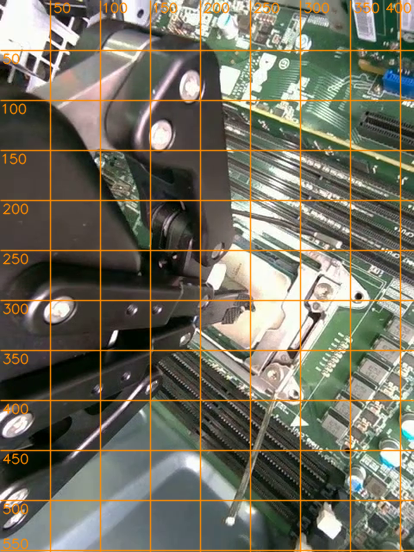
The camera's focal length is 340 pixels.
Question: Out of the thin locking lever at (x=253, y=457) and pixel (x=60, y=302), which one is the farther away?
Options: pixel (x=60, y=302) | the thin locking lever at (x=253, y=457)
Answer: the thin locking lever at (x=253, y=457)

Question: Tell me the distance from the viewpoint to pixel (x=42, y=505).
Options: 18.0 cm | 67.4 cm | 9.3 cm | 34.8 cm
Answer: 9.3 cm

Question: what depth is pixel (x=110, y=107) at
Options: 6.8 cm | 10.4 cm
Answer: 6.8 cm

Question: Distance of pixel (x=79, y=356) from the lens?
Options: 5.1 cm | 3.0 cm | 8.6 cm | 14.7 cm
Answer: 8.6 cm

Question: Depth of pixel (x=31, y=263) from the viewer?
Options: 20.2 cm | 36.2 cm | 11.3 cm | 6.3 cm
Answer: 6.3 cm

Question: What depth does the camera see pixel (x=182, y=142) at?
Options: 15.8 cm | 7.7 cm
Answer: 7.7 cm

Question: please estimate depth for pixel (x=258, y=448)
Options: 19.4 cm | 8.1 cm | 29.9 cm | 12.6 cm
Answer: 12.6 cm

